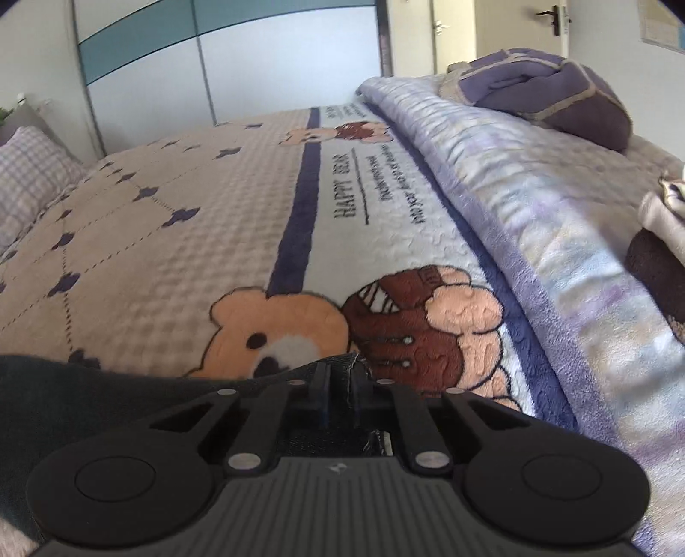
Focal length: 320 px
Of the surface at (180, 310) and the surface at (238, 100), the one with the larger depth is the surface at (238, 100).
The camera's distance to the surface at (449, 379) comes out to 7.0in.
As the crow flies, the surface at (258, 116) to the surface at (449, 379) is 43.3in.
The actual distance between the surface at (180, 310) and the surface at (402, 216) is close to 9.6in.
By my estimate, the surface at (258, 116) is 38.6in from the camera.
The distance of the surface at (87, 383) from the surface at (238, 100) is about 62.6in.
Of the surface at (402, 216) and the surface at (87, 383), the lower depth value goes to the surface at (87, 383).
